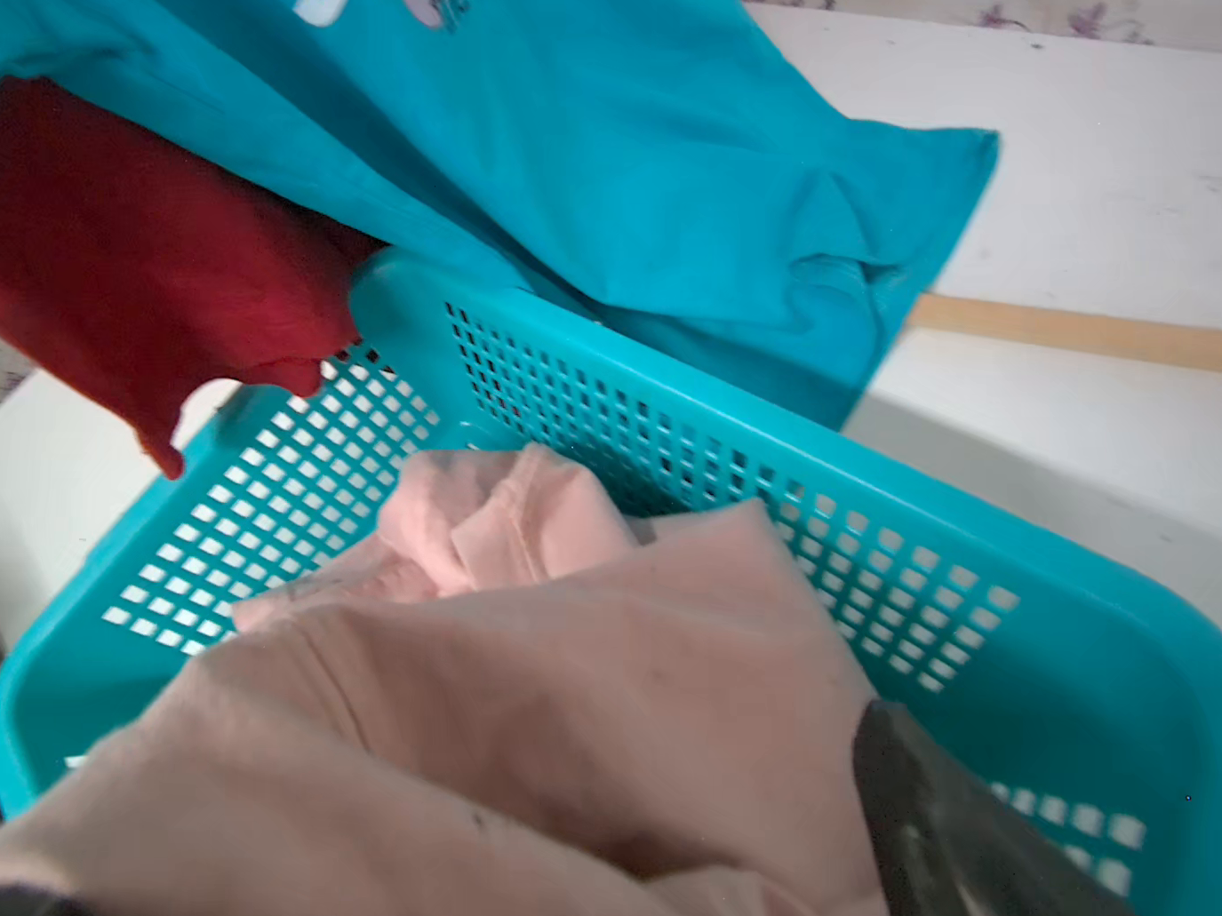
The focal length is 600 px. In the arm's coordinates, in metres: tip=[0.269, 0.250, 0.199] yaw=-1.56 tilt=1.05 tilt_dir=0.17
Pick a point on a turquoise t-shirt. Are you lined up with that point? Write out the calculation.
Turquoise t-shirt: pixel (463, 53)
Where the gripper would land if lowered vertically: (669, 776)
Error right in the picture ~ -0.045 m
Error up in the picture ~ 0.240 m
Picture right, in the arm's axes = (cos(yaw), sin(yaw)) = (cos(-1.56), sin(-1.56)) = (0.011, -1.000)
Picture up, in the arm's axes = (-sin(yaw), cos(yaw)) = (1.000, 0.011)
Move = error right * picture right + error up * picture up = -0.045 * (0.011, -1.000) + 0.240 * (1.000, 0.011) = (0.240, 0.048) m
Goal = tip + move = (0.269, 0.250) + (0.240, 0.048) = (0.509, 0.298) m
Distance to move = sqrt(0.240**2 + 0.048**2) = 0.245 m
Lined up (within 0.02 m)? 0.245 >= 0.02, so no
